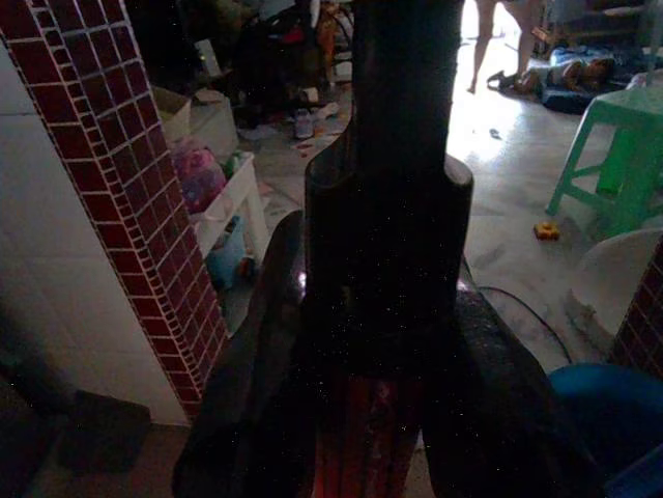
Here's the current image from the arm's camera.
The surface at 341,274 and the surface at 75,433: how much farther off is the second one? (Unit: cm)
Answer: 83
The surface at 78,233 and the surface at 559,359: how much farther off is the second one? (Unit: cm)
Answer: 38
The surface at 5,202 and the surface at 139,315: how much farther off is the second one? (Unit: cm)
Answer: 10
